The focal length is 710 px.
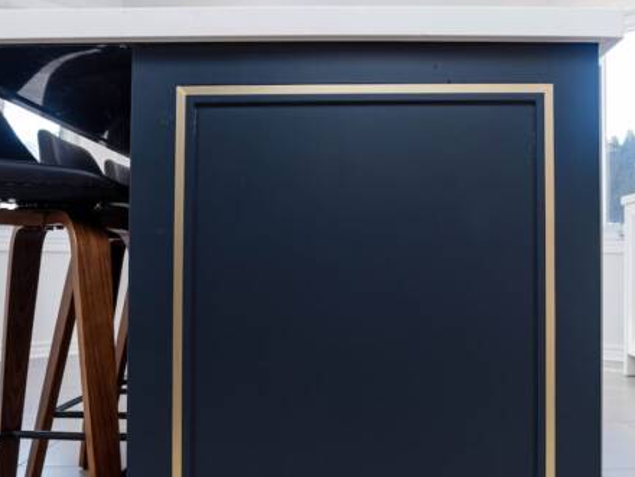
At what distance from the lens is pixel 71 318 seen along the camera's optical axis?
6.46 ft

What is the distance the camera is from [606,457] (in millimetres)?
2200

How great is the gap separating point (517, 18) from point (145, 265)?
64 cm

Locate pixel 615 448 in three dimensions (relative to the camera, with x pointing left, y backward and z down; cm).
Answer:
(-105, -229, 74)

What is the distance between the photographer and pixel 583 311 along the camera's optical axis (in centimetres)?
97

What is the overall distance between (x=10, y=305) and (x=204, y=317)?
0.73 m

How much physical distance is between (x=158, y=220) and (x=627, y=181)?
4441 mm

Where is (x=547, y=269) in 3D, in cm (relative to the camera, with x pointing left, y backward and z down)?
(-34, -100, 5)

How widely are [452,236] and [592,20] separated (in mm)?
370

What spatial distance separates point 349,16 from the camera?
1050mm

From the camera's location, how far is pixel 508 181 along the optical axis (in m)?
1.02

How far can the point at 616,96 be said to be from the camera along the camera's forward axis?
488 centimetres

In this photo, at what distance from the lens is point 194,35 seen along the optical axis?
3.58 ft

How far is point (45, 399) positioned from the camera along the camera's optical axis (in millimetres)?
1823

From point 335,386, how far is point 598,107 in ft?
1.86

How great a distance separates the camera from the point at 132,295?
43.4 inches

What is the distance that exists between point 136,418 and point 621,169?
455cm

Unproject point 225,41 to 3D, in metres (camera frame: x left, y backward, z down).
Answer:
(0.12, -1.10, -0.28)
